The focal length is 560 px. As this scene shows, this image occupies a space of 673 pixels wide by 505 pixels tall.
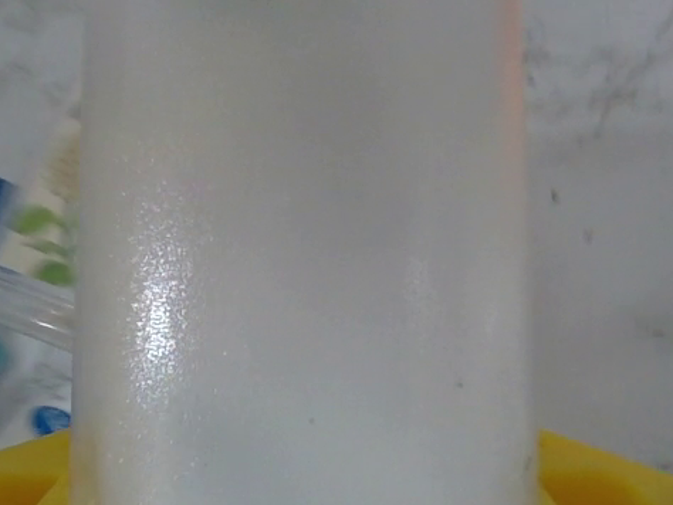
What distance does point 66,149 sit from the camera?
5.57 inches

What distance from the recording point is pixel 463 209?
68mm

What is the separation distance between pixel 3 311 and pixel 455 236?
0.205 metres

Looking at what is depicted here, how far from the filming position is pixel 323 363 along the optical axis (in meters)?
0.061

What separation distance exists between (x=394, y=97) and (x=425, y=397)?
0.114ft

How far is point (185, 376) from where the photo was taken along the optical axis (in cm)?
6.1

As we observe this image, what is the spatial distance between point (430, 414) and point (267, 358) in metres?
0.019

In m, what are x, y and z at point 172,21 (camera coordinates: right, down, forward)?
(-0.020, -0.028, 0.066)

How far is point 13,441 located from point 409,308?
18.9 centimetres

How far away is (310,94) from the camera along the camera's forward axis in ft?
0.215

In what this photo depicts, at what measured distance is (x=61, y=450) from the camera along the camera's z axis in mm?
74

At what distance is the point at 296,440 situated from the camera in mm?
60

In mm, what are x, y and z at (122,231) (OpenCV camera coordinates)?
(-25, -2, 65)

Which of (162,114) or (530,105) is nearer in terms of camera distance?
(162,114)

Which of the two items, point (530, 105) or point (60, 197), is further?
point (530, 105)

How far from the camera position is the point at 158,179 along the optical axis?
0.064 metres

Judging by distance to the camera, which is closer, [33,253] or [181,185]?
[181,185]
